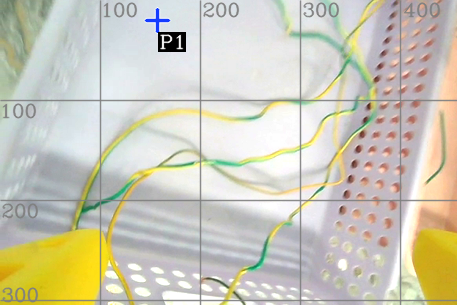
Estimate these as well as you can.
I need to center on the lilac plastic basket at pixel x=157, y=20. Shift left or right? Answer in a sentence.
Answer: To center on the lilac plastic basket at pixel x=157, y=20, the arm must translate left.
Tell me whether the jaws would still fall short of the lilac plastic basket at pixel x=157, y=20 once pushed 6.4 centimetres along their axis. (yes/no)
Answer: yes
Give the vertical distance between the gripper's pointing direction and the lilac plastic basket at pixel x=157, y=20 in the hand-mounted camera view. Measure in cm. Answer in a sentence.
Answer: The TCP, moving up or down in the tool frame to center on the lilac plastic basket at pixel x=157, y=20, needs to go 4.8 centimetres up.
